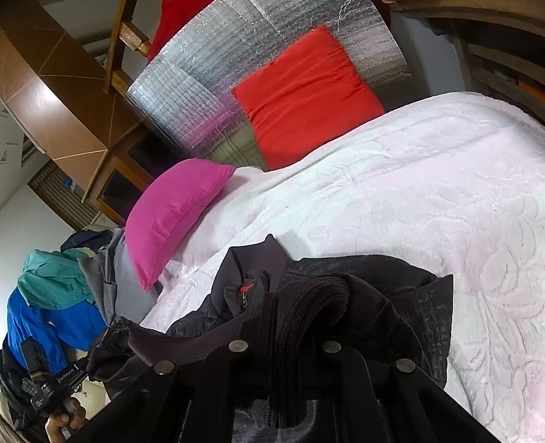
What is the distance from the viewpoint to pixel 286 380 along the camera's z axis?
0.07 m

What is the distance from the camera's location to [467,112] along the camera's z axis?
13.25 inches

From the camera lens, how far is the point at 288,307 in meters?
0.10

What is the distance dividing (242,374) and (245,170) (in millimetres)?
676

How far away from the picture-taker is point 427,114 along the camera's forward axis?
1.365ft

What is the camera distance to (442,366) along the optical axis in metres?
0.14

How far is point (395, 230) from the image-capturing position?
0.998 feet

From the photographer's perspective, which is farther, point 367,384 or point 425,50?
point 425,50

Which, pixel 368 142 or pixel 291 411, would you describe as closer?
pixel 291 411

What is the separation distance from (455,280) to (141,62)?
1273 mm

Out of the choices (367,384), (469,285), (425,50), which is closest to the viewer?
(367,384)

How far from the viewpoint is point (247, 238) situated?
1.827ft

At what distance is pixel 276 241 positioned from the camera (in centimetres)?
43.4

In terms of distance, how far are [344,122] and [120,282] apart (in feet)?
2.94

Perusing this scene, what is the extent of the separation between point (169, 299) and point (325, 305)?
639 mm

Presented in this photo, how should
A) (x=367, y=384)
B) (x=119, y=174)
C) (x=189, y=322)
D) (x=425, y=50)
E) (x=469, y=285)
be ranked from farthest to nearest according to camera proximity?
(x=119, y=174) > (x=425, y=50) > (x=189, y=322) > (x=469, y=285) > (x=367, y=384)

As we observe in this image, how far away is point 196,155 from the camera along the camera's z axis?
1.01m

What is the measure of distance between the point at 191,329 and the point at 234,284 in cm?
12.4

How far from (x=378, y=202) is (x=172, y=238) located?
50.6 centimetres

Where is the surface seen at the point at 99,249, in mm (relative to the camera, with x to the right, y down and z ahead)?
(-732, 108, 821)

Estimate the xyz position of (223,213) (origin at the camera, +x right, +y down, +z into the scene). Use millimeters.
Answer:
(-129, -21, 629)

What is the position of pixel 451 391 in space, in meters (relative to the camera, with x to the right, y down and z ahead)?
(0.169, 0.159, 0.136)

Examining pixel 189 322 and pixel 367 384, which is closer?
pixel 367 384
